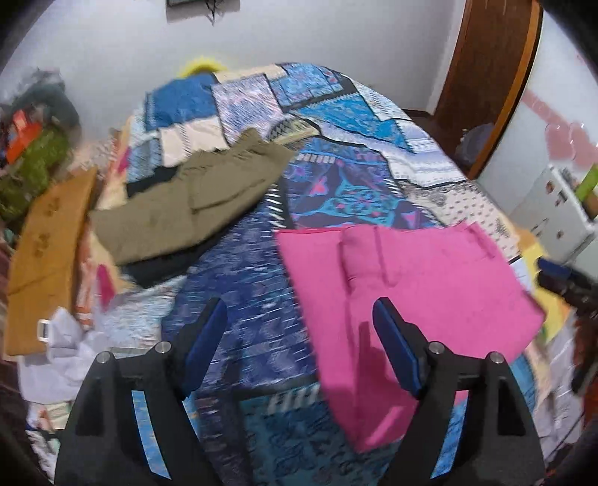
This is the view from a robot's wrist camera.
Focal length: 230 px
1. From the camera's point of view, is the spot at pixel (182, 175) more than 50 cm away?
nope
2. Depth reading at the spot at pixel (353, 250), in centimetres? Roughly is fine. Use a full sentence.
By my estimate, the spot at pixel (353, 250) is 18 cm from the camera.
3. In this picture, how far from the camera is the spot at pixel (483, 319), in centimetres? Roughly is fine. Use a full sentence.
By my estimate, the spot at pixel (483, 319) is 14 cm from the camera.
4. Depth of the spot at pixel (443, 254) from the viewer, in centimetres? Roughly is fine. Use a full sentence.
Seen from the camera, the spot at pixel (443, 254) lies at a depth of 19 cm.
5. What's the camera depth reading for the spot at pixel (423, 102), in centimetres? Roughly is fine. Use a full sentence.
The camera sees the spot at pixel (423, 102) at a depth of 181 cm.
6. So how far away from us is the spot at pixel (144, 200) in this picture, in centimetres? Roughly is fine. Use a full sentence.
Measured from the camera, the spot at pixel (144, 200) is 33 cm away.
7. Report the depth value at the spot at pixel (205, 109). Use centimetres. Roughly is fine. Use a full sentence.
The depth of the spot at pixel (205, 109) is 50 cm.
